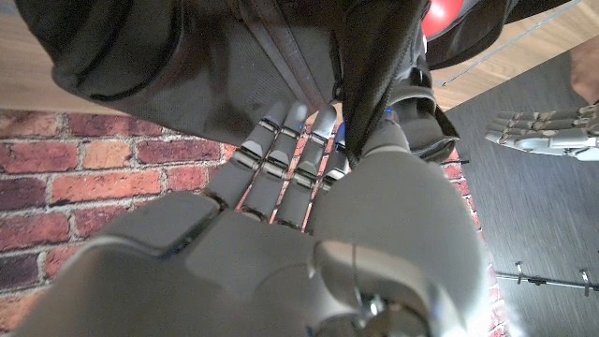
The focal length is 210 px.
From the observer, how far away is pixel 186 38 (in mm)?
131

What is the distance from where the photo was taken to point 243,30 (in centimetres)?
16.6

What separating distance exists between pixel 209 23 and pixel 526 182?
6.777 feet

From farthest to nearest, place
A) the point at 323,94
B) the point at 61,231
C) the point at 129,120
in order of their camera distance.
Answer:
the point at 129,120 > the point at 61,231 > the point at 323,94

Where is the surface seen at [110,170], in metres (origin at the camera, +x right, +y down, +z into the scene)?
(-0.446, -0.011, 0.482)

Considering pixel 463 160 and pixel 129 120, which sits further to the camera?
pixel 463 160

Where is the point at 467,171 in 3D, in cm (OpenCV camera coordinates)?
(136.1, -3.1, 172.7)

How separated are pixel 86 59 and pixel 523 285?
92.26 inches

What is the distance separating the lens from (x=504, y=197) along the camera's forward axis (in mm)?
1544

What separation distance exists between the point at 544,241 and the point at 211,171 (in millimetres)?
2070

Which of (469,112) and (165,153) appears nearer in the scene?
(165,153)

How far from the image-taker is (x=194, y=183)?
1.754ft

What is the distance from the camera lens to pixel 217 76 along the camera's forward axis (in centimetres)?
17.7

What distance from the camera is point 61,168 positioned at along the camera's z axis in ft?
1.471

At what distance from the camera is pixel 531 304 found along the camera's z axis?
148.8 cm

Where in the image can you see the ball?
(449, 17)

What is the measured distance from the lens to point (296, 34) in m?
0.187

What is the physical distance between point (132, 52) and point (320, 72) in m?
0.178
